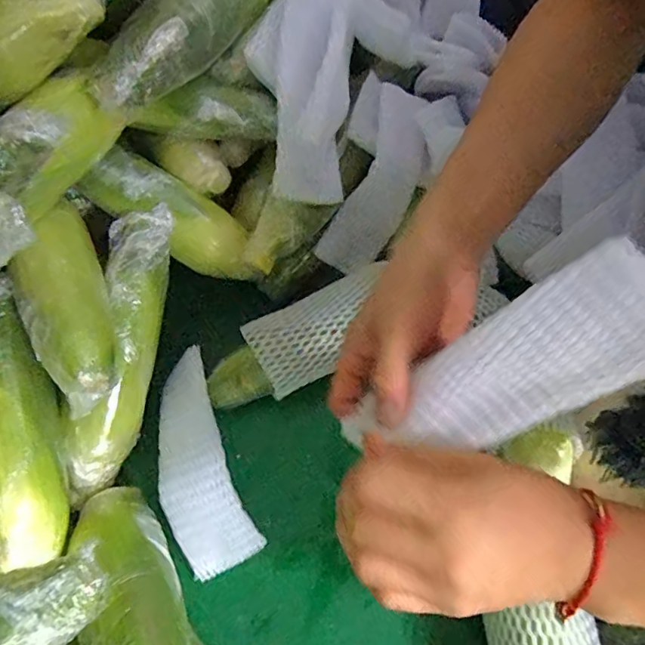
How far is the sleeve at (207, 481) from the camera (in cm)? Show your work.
Opposite edges: (168, 376), (233, 568)
Physical span ≈ 16.6 cm
Span in the image = sqrt((233 - 168)^2 + (568 - 376)^2) = 203 px
Focal length ≈ 520 px
Distance = focal length * physical span / span in the image = 520 * 16.6 / 203 = 42.5 cm
